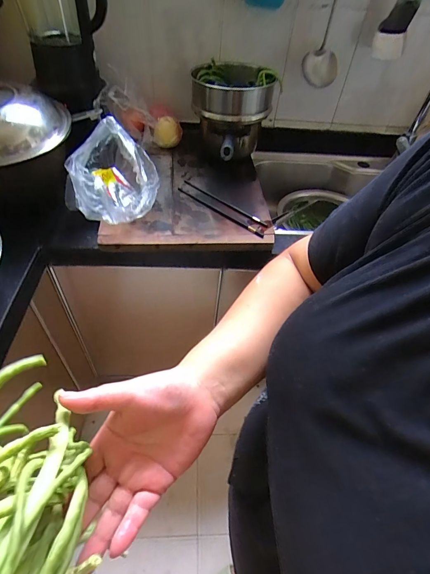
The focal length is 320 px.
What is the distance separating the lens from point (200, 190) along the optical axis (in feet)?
2.728

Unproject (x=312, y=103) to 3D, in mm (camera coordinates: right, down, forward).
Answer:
(319, -601, 1049)

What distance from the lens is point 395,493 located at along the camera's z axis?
16.9 centimetres

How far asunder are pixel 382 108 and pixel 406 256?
1.142 m

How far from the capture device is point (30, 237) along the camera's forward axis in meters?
0.669

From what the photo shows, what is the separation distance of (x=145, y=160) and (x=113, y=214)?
17.6cm

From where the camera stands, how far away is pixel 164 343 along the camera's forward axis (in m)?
1.308

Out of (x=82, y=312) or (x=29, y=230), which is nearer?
(x=29, y=230)

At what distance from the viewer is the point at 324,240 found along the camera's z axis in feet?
1.062

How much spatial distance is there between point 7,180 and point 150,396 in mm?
567

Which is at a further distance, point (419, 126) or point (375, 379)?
point (419, 126)

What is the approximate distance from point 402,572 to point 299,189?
1.047 meters

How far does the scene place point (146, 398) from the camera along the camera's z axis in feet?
0.810

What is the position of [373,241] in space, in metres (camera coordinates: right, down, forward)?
(0.120, -0.034, 0.243)

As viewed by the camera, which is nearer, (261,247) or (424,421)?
(424,421)

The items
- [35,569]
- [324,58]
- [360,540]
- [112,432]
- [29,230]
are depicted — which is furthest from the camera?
[324,58]

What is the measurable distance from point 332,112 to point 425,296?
1.106 metres

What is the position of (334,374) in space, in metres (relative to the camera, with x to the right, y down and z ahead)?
(0.080, 0.059, 0.216)

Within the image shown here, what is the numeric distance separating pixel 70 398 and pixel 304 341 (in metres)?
0.183

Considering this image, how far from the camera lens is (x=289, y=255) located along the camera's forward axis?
0.393 m

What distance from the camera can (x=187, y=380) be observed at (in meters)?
0.266

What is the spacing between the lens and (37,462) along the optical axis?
0.688ft

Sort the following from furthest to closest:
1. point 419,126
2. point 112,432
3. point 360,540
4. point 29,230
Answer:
point 419,126
point 29,230
point 112,432
point 360,540
